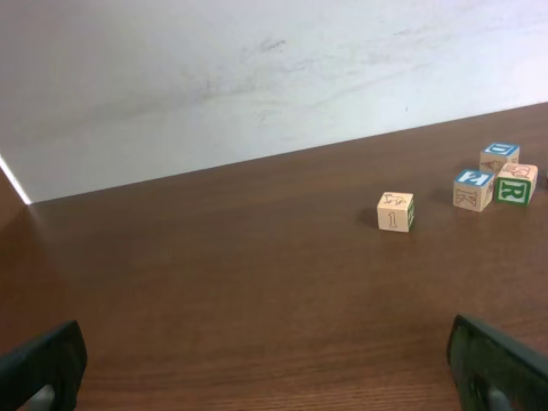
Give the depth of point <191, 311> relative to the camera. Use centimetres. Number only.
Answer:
35.7
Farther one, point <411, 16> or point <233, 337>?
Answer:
point <411, 16>
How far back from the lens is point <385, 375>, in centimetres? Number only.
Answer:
25.9
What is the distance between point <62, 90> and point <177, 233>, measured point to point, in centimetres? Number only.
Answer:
32.7
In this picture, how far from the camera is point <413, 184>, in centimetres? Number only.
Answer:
45.7
